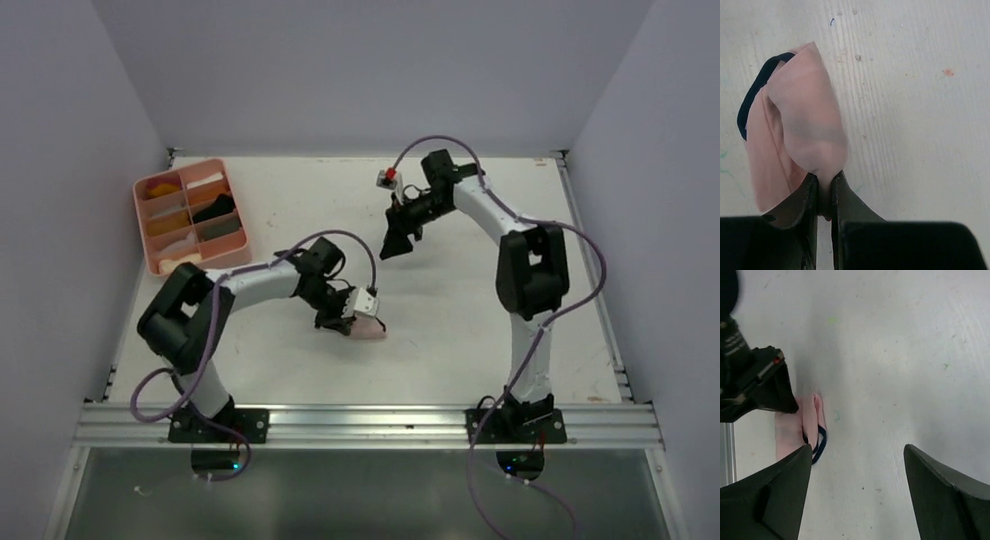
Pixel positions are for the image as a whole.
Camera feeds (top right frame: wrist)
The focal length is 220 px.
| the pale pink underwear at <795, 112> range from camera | 12.8 cm. |
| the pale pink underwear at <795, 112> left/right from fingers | Left: 1.8 cm. |
